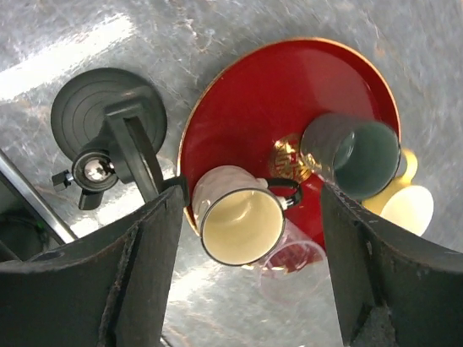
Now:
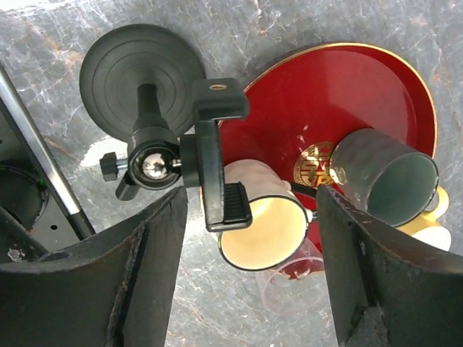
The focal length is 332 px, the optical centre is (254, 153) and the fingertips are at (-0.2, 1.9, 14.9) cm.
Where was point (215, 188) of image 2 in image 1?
[141, 175]
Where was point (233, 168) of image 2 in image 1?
[207, 176]
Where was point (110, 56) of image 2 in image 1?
[71, 101]
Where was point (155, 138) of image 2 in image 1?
[92, 149]
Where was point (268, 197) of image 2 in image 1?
[235, 191]
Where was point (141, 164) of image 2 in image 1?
[83, 171]
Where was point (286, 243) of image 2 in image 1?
[269, 234]
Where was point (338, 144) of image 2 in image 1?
[303, 134]
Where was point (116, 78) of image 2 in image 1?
[81, 119]
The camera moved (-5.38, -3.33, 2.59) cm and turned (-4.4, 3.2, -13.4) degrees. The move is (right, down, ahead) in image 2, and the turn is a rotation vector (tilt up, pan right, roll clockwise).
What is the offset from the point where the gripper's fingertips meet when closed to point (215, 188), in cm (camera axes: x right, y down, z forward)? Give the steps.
Same point in image 1: (141, 175)
Lens distortion: small
Without the rotation = (141, 175) rotated by (4.4, -3.2, 13.4) degrees = (121, 120)
Disparity in x = 121 - 215 = -94 px
Pixels from centre = 121 - 254 = -133 px
Depth = (focal length × move right - pixels from centre × move ahead) / disparity = (332 × (-5.38) - (-133) × 2.59) / (-94) = (-1786.16 - (-344.47)) / (-94) = -1441.69 / (-94) = 15.3 cm
Right of the camera = (x - centre x) × depth / focal length = (215 - 254) × 15.3 / 332 = -1.8 cm
Down from the camera = (y - centre y) × depth / focal length = (188 - 153) × 15.3 / 332 = 1.6 cm
From the fingertips = (right, down, depth) - fingertips = (-1.8, 1.6, 15.3) - (-0.2, 1.9, 14.9) = (-1.6, -0.3, 0.4) cm
Between the fingers? yes
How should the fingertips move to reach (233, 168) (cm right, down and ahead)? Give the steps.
Same point in image 1: (207, 176)
Lens distortion: small
Without the rotation = (207, 176) rotated by (4.4, -3.2, 13.4) degrees = (187, 137)
Disparity in x = 187 - 233 = -46 px
Pixels from centre = 187 - 254 = -67 px
Depth = (focal length × move right - pixels from centre × move ahead) / disparity = (332 × (-5.38) - (-67) × 2.59) / (-46) = (-1786.16 - (-173.53)) / (-46) = -1612.63 / (-46) = 35.1 cm
Right of the camera = (x - centre x) × depth / focal length = (233 - 254) × 35.1 / 332 = -2.2 cm
Down from the camera = (y - centre y) × depth / focal length = (168 - 153) × 35.1 / 332 = 1.6 cm
From the fingertips = (right, down, depth) - fingertips = (-2.2, 1.6, 35.1) - (-0.2, 1.9, 14.9) = (-2.0, -0.3, 20.2) cm
Between the fingers? no
